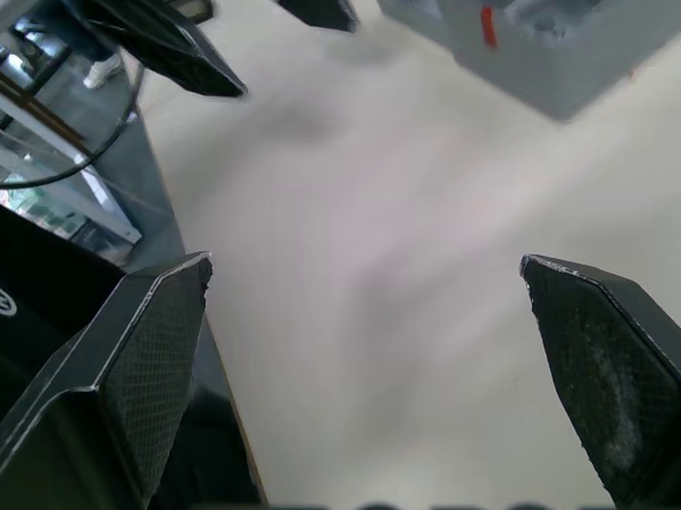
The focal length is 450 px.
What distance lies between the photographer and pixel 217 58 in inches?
6.61

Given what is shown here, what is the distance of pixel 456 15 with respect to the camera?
0.204 m

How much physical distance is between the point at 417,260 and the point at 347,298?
33 millimetres

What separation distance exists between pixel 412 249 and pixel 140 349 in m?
0.132

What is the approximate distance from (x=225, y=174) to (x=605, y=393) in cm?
23.8

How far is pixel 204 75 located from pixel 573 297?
0.151 m

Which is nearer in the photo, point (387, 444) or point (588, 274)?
point (588, 274)

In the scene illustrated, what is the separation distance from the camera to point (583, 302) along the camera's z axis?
0.260 feet

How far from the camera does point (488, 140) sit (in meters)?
0.196

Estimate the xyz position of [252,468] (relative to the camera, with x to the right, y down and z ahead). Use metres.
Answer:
(-0.035, 0.085, 0.177)

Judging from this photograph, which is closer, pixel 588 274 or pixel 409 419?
pixel 588 274

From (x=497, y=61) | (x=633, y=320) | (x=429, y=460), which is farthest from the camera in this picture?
(x=497, y=61)

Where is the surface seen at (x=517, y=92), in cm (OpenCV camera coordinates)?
(8.2, -7.5, 20.4)

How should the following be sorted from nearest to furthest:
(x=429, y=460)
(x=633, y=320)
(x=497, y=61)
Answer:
1. (x=633, y=320)
2. (x=429, y=460)
3. (x=497, y=61)

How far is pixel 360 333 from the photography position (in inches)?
7.00

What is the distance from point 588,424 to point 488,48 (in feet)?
0.580

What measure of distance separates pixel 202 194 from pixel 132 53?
0.102 m

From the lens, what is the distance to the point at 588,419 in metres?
0.077

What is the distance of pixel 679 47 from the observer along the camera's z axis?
0.179 meters

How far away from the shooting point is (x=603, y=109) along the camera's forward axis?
0.181m

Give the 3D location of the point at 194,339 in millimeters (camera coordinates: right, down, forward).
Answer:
(-29, 17, 89)

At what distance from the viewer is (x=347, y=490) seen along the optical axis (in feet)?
0.504

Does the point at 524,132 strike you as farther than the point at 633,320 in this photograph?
Yes
